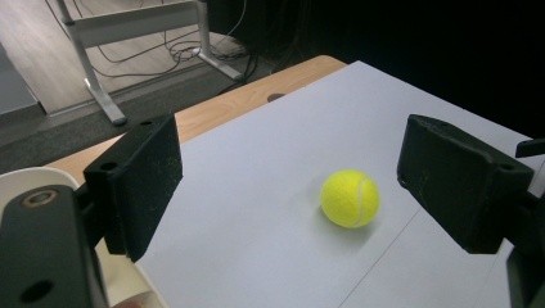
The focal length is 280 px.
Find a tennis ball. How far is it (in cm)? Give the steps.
Location: (348, 194)
Edge pixels: (320, 198), (378, 198)
Span in the image = 378 - 320 = 58 px
Physical span ≈ 6.2 cm
Depth = focal length × physical span / span in the image = 280 × 6.2 / 58 = 29.9 cm
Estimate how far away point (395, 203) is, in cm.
36.6
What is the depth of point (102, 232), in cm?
7.1
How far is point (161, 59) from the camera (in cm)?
201.4
